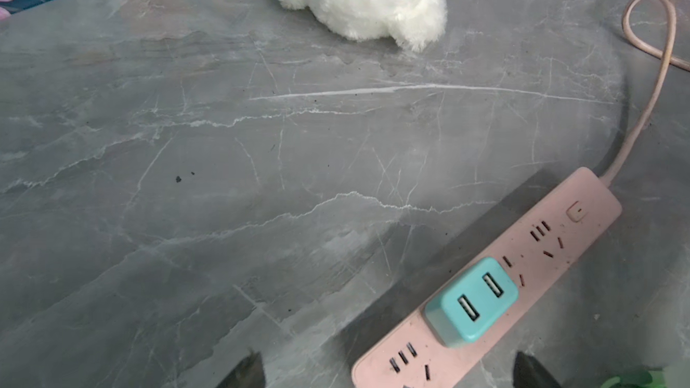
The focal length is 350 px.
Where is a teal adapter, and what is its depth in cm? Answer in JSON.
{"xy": [470, 299], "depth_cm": 17.7}
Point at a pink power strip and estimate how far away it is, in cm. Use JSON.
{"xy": [587, 229], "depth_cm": 25.5}
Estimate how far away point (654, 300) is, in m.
0.269
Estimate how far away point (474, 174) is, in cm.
29.0
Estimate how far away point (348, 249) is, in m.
0.248
